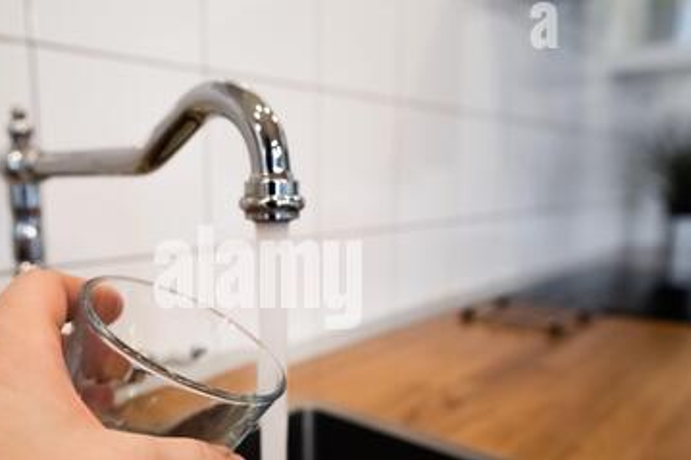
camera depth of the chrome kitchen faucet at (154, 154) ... 53.2 cm
